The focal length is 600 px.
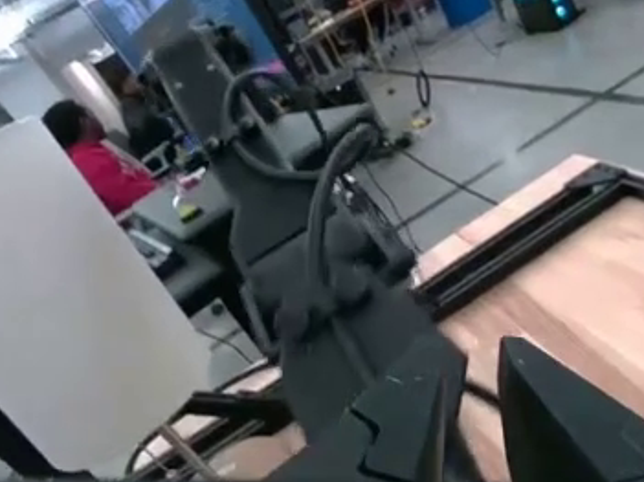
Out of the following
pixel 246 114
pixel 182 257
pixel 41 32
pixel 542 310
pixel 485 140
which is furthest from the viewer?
pixel 41 32

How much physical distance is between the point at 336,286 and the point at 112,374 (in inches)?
12.66

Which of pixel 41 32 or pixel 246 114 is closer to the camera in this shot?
pixel 246 114

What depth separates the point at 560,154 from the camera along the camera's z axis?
287.4 cm

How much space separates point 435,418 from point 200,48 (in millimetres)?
362

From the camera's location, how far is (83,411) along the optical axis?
0.486m

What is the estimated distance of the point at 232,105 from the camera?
36.7 cm

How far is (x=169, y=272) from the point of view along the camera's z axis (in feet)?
4.034

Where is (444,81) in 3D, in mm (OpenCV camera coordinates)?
(1071, -1381, 5084)

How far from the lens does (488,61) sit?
4979 mm

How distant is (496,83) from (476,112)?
505 millimetres

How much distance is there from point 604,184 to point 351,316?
62.1cm

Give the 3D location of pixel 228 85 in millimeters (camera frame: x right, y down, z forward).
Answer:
(-54, -94, 375)

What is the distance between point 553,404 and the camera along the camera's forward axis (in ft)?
0.235

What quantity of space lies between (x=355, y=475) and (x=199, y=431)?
0.714 meters

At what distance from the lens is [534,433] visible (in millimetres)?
76

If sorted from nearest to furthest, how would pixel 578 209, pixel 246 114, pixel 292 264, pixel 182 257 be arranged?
pixel 292 264
pixel 246 114
pixel 578 209
pixel 182 257

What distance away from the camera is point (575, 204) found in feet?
2.415

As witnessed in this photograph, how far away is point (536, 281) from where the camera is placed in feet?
2.204

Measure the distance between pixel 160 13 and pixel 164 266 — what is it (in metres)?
0.473

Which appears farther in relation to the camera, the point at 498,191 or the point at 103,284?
the point at 498,191

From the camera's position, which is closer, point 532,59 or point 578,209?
point 578,209

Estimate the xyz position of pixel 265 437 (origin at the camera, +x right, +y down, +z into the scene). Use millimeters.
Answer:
(-63, 227, 699)
